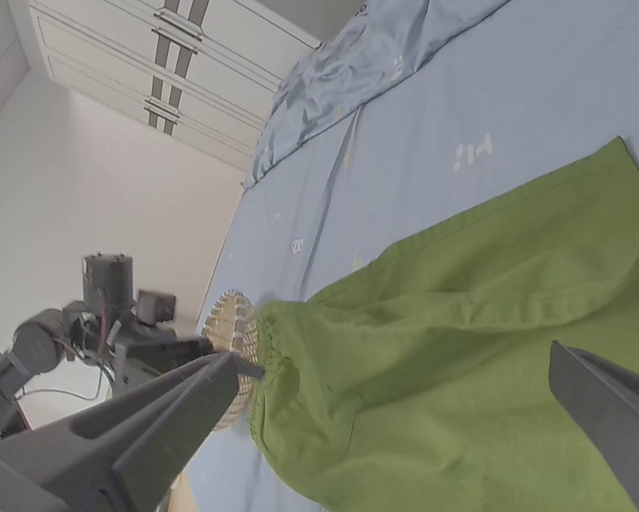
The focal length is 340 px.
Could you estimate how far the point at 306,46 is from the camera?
Roughly 119.0 cm
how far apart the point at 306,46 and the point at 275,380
Roughly 123.2 cm
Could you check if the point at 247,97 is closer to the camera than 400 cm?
Yes
